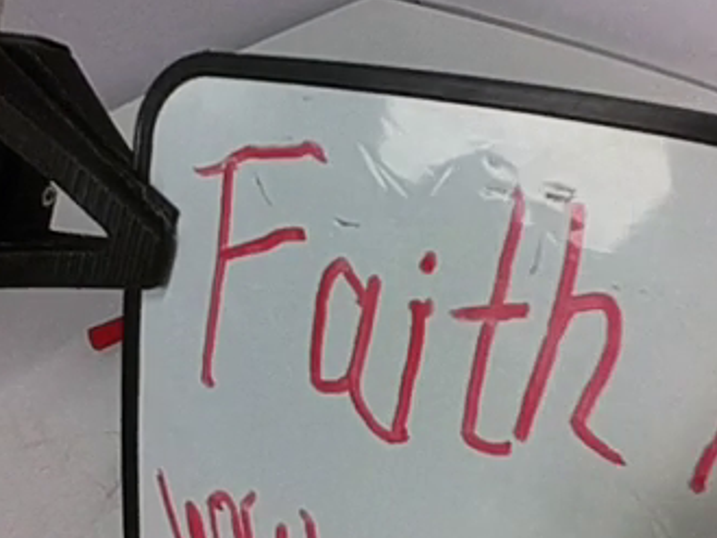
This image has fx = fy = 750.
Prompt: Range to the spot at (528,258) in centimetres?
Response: Approx. 13.4 cm

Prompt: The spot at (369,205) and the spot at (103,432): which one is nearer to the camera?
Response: The spot at (369,205)

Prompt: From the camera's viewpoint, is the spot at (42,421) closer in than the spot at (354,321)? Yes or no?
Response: No

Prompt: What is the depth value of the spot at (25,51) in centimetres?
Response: Approx. 19.0 cm

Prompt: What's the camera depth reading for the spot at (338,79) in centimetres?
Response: Approx. 14.8 cm

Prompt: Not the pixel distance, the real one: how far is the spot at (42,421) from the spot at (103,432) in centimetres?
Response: Approx. 3.9 cm

